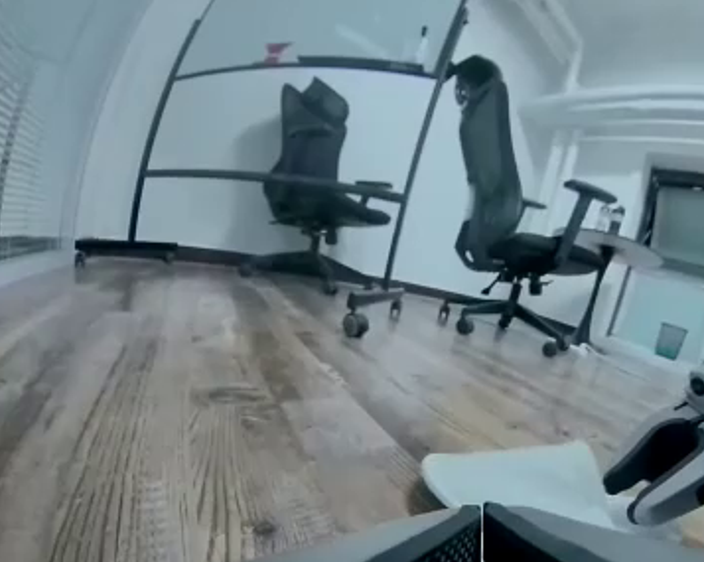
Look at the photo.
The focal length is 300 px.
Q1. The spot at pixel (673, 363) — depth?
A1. Approximately 124 centimetres

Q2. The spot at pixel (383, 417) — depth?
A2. Approximately 36 centimetres

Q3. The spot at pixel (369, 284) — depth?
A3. Approximately 173 centimetres

